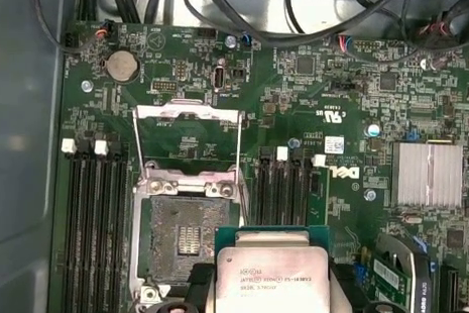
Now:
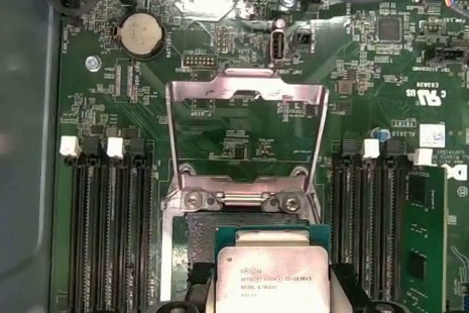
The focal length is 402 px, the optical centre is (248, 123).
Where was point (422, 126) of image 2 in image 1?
[326, 138]
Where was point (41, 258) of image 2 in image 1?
[46, 225]
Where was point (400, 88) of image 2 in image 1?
[312, 109]
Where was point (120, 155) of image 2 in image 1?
[104, 153]
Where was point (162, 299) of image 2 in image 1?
[132, 257]
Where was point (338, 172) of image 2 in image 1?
[262, 169]
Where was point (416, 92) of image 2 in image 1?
[323, 112]
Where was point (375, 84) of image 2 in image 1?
[293, 105]
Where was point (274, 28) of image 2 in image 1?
[217, 65]
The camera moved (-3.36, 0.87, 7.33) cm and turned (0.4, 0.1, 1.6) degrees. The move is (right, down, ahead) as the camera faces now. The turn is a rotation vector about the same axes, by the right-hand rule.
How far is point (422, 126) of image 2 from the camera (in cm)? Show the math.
In image 1: (326, 138)
Lens distortion: small
With the camera's turn undone = (326, 138) rotated by (-0.4, -0.1, -1.6) degrees = (326, 139)
Disparity in x = 326 − 422 = -96 px
Pixels from centre = 326 − 248 = 78 px
Depth = (focal length × move right − pixels from centre × move ahead) / disparity = (402 × (-3.36) − 78 × 7.33) / (-96) = (-1350.72 − 571.74) / (-96) = -1922.46 / (-96) = 20.0 cm
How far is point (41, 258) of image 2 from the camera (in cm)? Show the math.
In image 1: (46, 225)
Lens distortion: small
With the camera's turn undone = (46, 225) rotated by (-0.4, -0.1, -1.6) degrees = (48, 234)
Disparity in y = 234 − 258 = -24 px
Pixels from centre = 234 − 123 = 111 px
Depth = (focal length × move down − pixels from centre × move ahead) / disparity = (402 × 0.87 − 111 × 7.33) / (-24) = (349.74 − 813.63) / (-24) = -463.89 / (-24) = 19.3 cm
